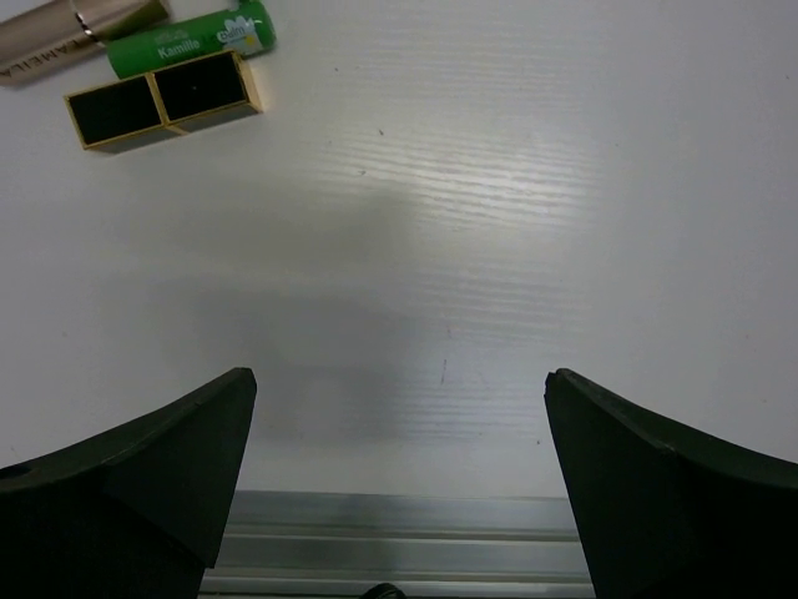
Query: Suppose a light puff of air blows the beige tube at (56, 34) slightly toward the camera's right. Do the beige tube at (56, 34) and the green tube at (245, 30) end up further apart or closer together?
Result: closer together
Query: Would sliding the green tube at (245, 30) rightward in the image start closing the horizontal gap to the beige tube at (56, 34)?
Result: no
